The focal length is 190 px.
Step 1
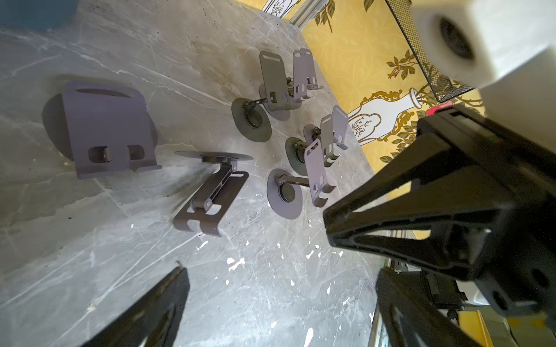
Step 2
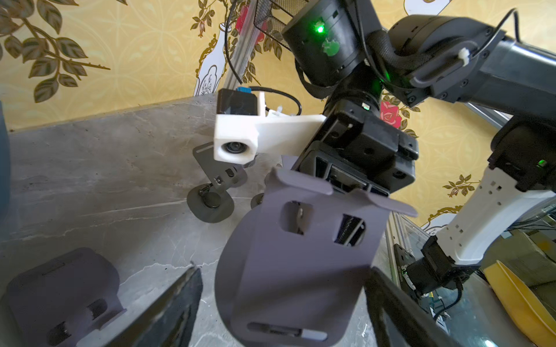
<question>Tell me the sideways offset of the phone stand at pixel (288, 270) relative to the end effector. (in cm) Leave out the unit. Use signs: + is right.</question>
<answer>0.4</answer>
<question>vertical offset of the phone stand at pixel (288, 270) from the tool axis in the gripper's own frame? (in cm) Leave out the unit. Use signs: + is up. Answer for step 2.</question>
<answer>1.2</answer>
